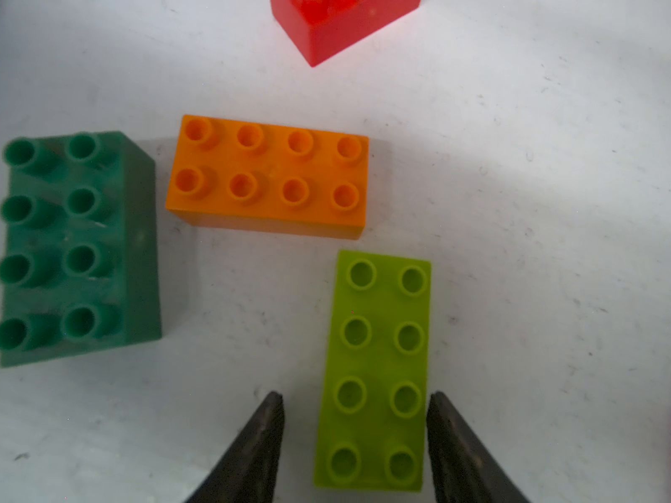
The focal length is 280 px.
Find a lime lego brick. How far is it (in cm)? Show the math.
Pixel: (379, 348)
Edge pixels: (325, 368), (427, 375)
Size in pixels = sqrt((427 - 325)^2 + (375 - 368)^2) = 102 px
True size: about 2.9 cm
Depth = focal length * true size / size in pixels = 280 * 2.9 / 102 = 8.0 cm
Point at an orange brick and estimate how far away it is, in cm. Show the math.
Pixel: (267, 175)
Edge pixels: (172, 167), (367, 190)
Size in pixels = sqrt((367 - 172)^2 + (190 - 167)^2) = 196 px
True size: about 5.9 cm
Depth = focal length * true size / size in pixels = 280 * 5.9 / 196 = 8.4 cm
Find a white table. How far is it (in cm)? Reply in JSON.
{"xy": [563, 218], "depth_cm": 12.0}
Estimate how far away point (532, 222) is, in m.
0.118
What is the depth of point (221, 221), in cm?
9.5
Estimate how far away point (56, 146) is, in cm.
8.3
